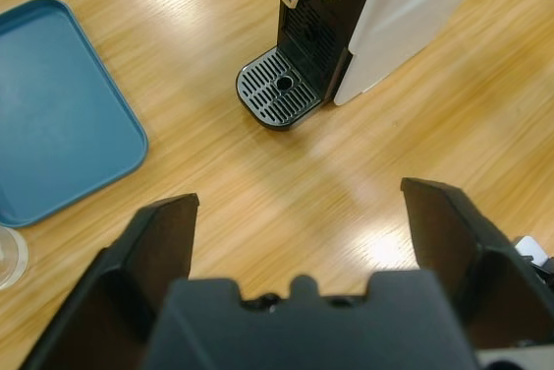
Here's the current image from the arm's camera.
How wide should I open the fingers to get around the drip tray, in metres?
Around 0.085 m, I'd say.

camera to the coffee machine distance pls
Answer in metres.
0.219 m, roughly.

Measure how far the drip tray @ 274,92 and the coffee machine @ 358,18 are from each other. Answer in metres.
The distance is about 0.133 m.

